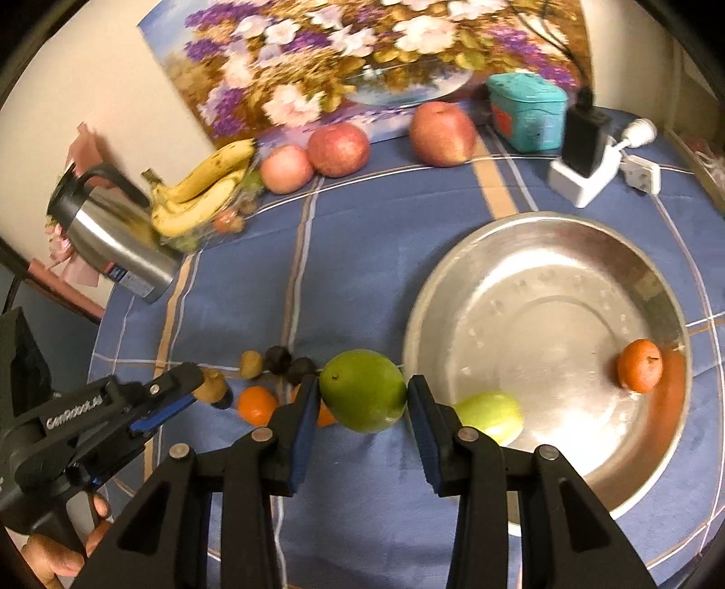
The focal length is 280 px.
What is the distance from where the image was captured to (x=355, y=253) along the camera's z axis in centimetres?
26.0

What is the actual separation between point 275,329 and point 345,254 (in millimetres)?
98

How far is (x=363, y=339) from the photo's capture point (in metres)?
0.222

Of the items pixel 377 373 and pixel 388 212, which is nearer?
pixel 377 373

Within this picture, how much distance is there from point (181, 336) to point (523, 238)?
394 mm

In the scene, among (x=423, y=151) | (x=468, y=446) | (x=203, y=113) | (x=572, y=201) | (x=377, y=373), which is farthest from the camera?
(x=203, y=113)

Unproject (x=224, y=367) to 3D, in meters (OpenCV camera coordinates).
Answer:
(-0.143, 0.059, 0.261)

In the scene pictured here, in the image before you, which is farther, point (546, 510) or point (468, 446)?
point (468, 446)

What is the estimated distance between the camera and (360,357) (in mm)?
115

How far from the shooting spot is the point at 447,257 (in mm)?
191

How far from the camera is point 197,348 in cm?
28.8

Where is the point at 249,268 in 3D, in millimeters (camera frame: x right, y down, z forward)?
(-132, -51, 308)

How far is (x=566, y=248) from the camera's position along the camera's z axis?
17.8cm

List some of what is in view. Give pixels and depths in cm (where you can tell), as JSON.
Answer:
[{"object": "orange", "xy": [639, 364]}, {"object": "metal bowl", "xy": [535, 235], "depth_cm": 18.4}, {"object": "flower painting", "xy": [363, 59]}, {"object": "charger", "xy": [584, 158]}, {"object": "teal tin", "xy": [527, 111], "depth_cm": 19.4}, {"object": "green mango", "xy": [363, 391], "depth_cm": 10.6}]

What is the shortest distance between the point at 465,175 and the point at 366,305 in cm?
17.6

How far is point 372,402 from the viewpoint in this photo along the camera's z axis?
106 millimetres

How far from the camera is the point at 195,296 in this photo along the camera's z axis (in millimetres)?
330

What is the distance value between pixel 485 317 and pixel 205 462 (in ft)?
0.639
